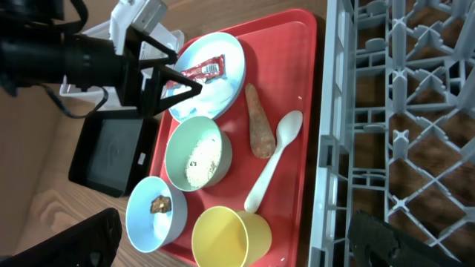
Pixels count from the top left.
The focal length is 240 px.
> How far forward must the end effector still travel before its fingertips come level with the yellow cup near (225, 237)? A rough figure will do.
About 16 cm
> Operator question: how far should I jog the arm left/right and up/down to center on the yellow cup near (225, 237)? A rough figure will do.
Left by 1 cm, down by 18 cm
